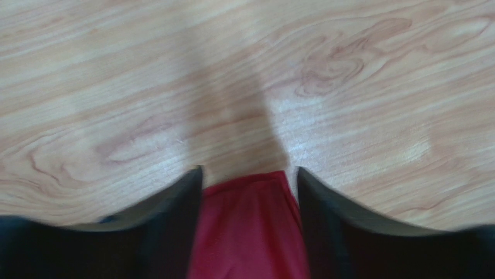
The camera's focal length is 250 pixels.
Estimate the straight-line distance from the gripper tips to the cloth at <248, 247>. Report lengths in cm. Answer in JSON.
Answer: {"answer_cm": 6.0}
